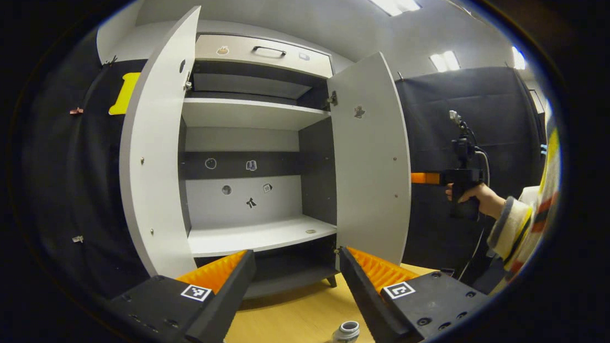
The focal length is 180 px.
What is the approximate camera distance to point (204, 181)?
59.4cm

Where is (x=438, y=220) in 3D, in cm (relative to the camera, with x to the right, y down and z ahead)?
(87.3, 36.0, 86.4)

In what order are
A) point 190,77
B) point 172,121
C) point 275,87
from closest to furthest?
point 172,121, point 190,77, point 275,87

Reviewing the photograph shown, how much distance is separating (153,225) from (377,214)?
0.47 m

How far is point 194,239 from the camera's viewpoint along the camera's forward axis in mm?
435

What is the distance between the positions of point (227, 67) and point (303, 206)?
2.326 feet

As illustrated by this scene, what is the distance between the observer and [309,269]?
1.938 ft

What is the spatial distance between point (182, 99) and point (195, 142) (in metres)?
0.29

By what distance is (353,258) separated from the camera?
12.3cm

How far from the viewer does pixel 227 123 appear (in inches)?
23.73

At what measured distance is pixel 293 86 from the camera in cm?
63.4

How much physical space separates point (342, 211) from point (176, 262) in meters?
0.48

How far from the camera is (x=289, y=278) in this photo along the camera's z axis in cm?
53.0

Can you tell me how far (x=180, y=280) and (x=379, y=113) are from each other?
0.50m

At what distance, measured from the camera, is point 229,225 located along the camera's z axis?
615mm

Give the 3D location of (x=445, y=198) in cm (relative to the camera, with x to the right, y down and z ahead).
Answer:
(88.7, 19.7, 84.1)

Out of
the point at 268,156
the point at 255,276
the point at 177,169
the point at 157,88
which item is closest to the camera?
the point at 157,88

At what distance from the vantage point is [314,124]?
2.239 feet

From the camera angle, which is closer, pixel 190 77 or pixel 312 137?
pixel 190 77

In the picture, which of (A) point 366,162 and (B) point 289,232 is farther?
(B) point 289,232

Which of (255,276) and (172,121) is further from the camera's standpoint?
(255,276)

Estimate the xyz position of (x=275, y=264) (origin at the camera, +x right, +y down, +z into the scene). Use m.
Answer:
(-0.116, 0.437, 0.632)

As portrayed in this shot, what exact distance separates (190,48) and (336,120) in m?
0.50
